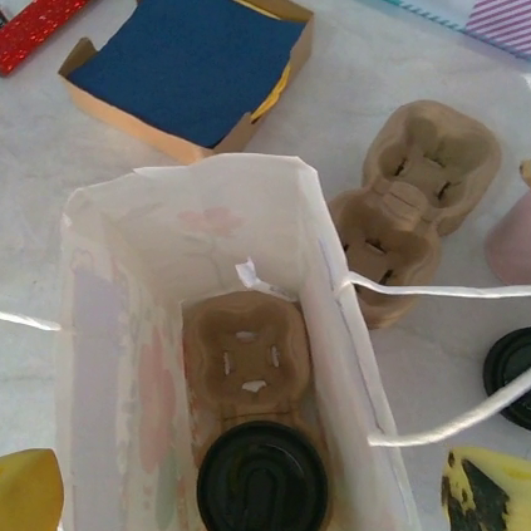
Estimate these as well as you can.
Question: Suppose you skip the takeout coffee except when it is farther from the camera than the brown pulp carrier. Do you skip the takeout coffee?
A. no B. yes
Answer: B

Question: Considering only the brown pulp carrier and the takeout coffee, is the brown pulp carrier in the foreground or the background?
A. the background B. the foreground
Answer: A

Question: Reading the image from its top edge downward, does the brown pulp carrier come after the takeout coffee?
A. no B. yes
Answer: A

